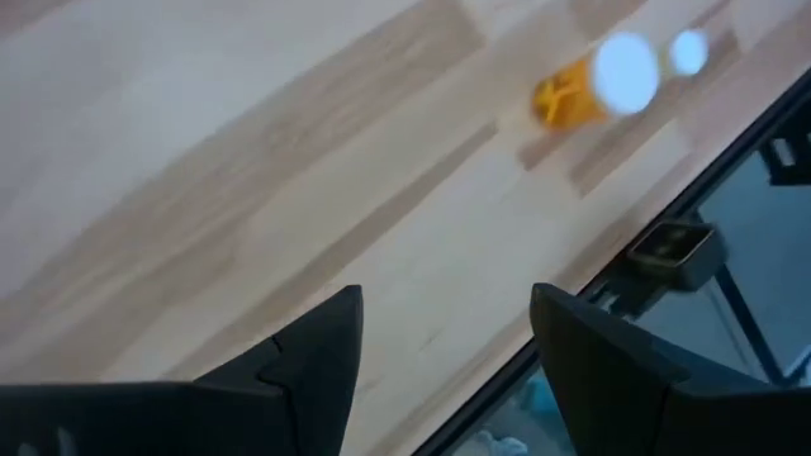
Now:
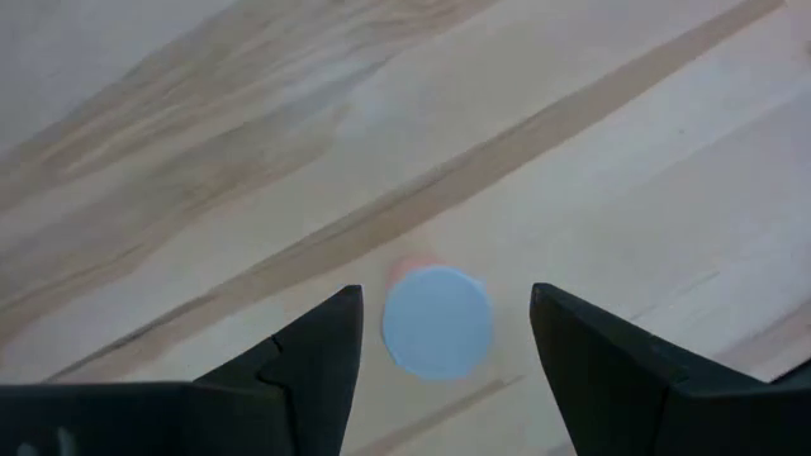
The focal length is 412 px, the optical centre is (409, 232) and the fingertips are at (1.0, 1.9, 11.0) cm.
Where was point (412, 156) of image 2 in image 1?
[294, 254]
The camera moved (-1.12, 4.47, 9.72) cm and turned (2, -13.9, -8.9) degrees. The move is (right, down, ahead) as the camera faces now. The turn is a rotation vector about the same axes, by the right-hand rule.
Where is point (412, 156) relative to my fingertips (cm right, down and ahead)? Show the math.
Match in image 1: (294, 254)
Lens distortion: small
Corrected for the turn = (294, 254) rotated by (-2, 13.9, 8.9) degrees = (393, 258)
Parallax in y = 258 − 156 = 102 px
Pixels from centre = 258 − 232 = 26 px
Depth = (focal length × move down − pixels from centre × move ahead) / parallax = (412 × 4.47 − 26 × 9.72) / 102 = (1841.64 − 252.72) / 102 = 1588.92 / 102 = 15.6 cm
Right of the camera = (x − centre x) × depth / focal length = (412 − 409) × 15.6 / 412 = 0.1 cm
Down from the camera = (y − centre y) × depth / focal length = (156 − 232) × 15.6 / 412 = -2.9 cm
From the fingertips = (right, down, depth) − fingertips = (0.1, -2.9, 15.6) − (1.0, 1.9, 11.0) = (-0.9, -4.8, 4.6) cm
Between the fingers? no
